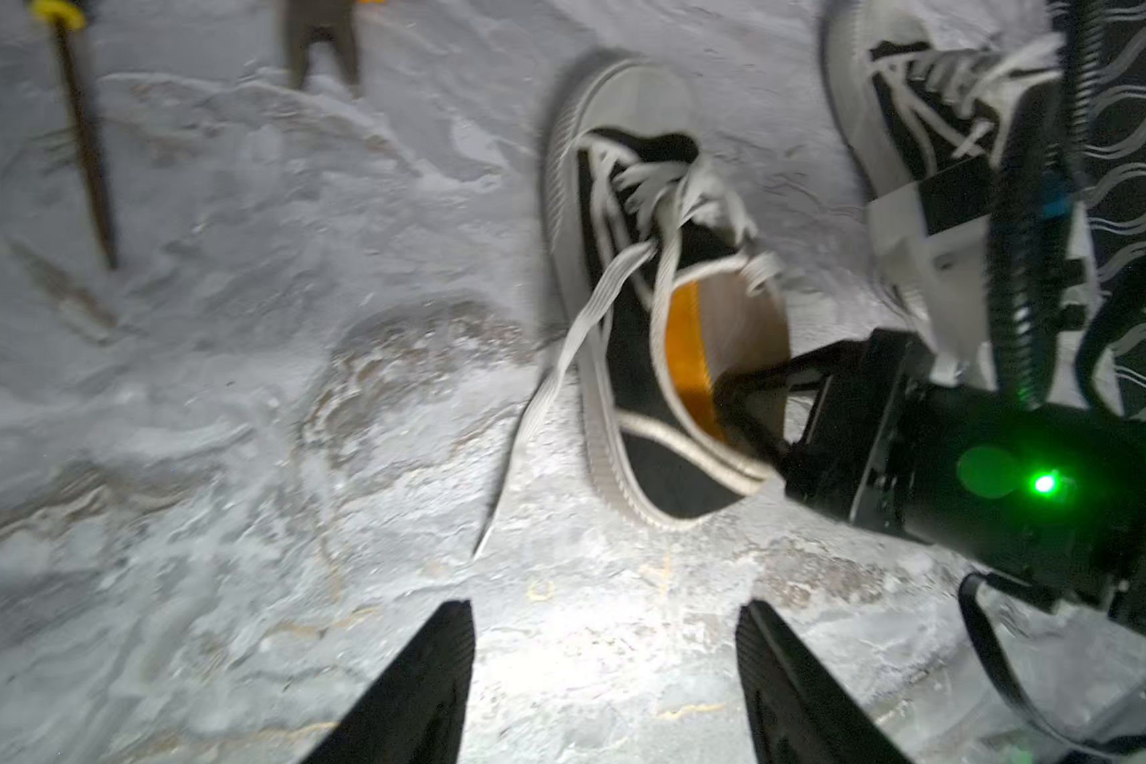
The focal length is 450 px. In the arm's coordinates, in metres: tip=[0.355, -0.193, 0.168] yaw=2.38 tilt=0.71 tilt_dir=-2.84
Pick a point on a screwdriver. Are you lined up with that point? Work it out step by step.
Screwdriver: pixel (84, 138)
Spot straight below the gripper: (496, 518)
Offset right in the image ≈ -0.179 m
Offset up in the image ≈ 0.158 m
Image right, in the arm's axes = (cos(yaw), sin(yaw)) = (cos(2.38), sin(2.38)) = (-0.724, 0.690)
Image up, in the arm's axes = (-sin(yaw), cos(yaw)) = (-0.690, -0.724)
Move = offset right * image right + offset up * image up = -0.179 * (-0.724, 0.690) + 0.158 * (-0.690, -0.724) = (0.021, -0.238) m
Goal = tip + move = (0.355, -0.193) + (0.021, -0.238) = (0.376, -0.431) m
Length of the move = sqrt(0.021^2 + (-0.238)^2) = 0.239 m
Lined up (within 0.02 m)? 0.239 >= 0.02, so no
